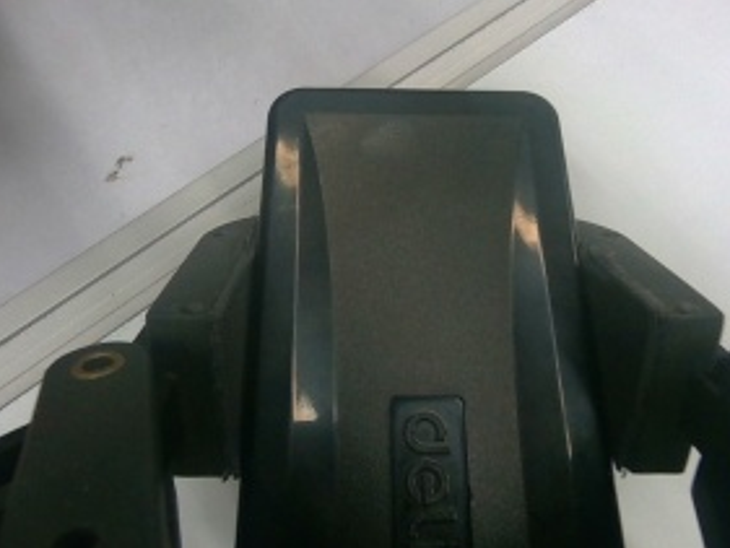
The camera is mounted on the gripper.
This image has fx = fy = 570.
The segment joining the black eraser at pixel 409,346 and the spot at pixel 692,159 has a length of 10.1 centimetres.
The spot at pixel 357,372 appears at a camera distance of 7.5 centimetres.
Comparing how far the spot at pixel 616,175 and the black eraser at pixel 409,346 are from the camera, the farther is the spot at pixel 616,175.
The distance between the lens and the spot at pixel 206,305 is 6.8 centimetres.
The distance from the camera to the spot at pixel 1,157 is 13.6 centimetres.
